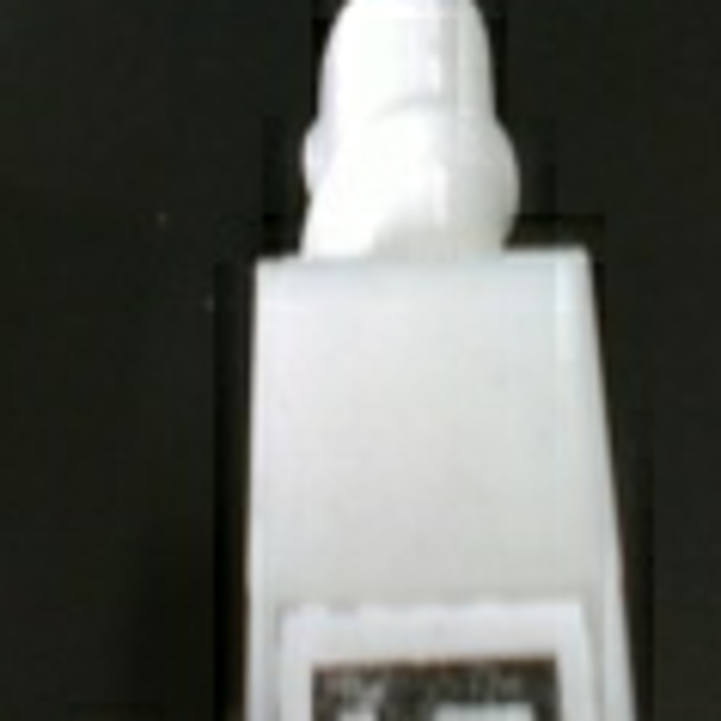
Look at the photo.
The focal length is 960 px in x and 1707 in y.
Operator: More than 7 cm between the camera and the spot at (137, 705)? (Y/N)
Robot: Y.
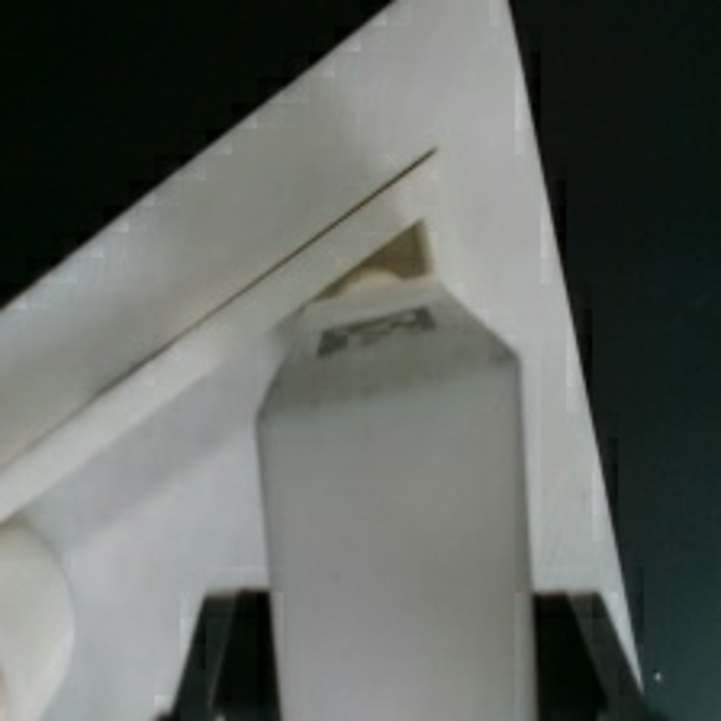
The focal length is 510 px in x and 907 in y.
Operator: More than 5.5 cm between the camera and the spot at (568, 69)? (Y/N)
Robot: Y.
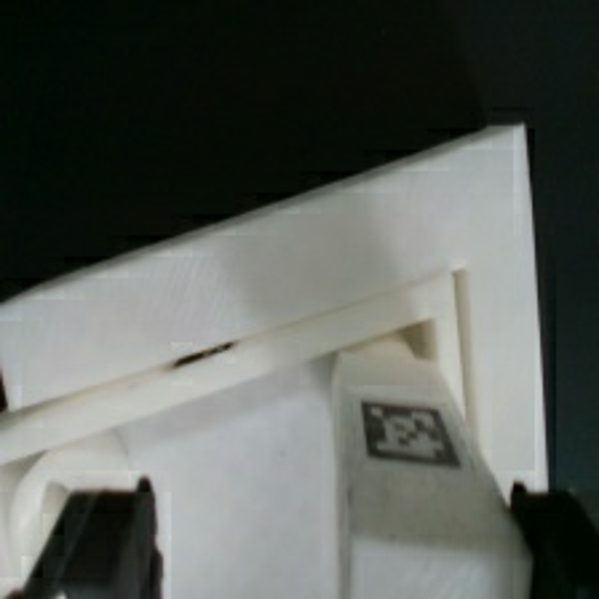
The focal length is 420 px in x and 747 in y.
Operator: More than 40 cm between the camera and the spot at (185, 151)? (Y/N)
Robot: N.
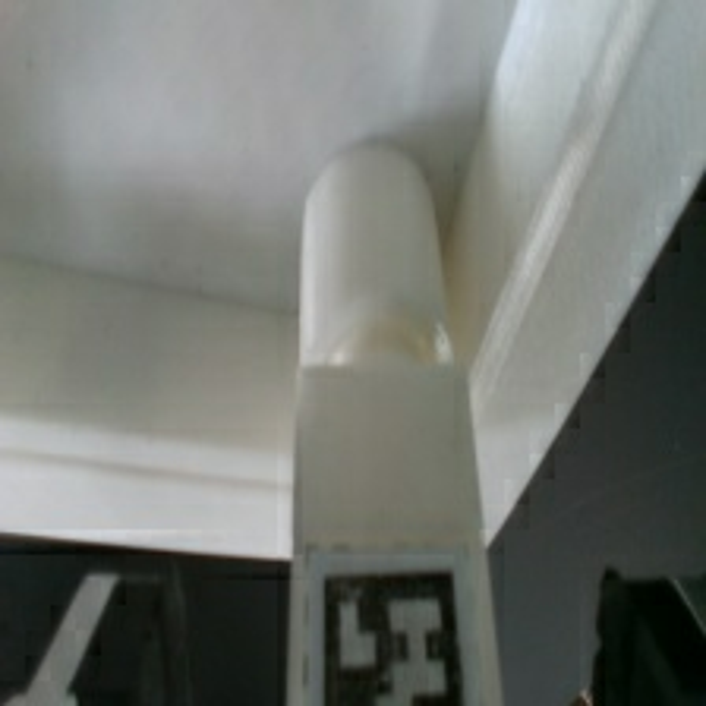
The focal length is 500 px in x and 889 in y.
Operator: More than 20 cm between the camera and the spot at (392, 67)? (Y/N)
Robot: N.
